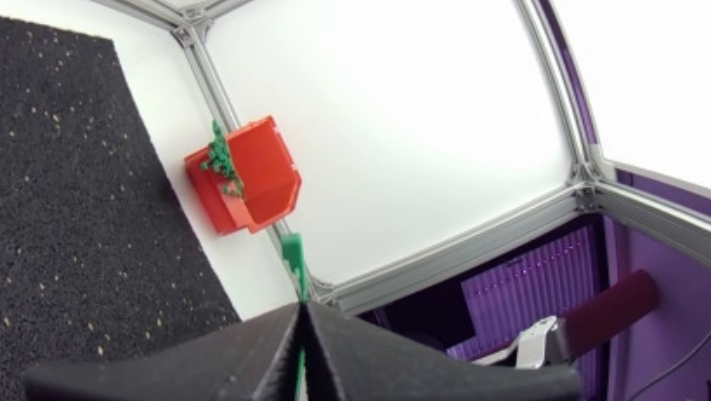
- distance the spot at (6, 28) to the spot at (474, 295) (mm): 3018
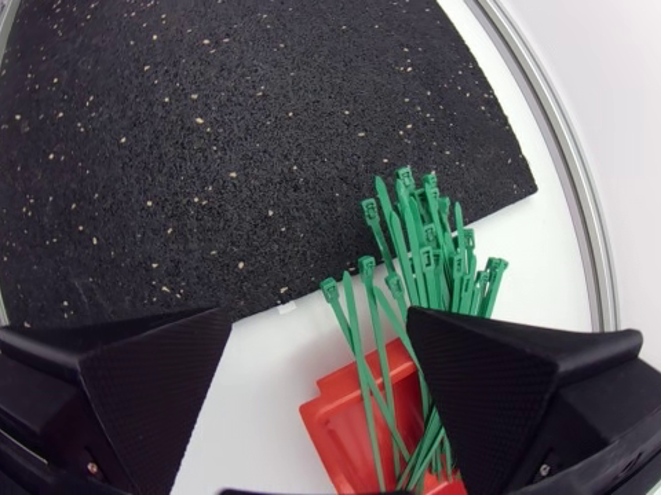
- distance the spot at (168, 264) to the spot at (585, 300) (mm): 521
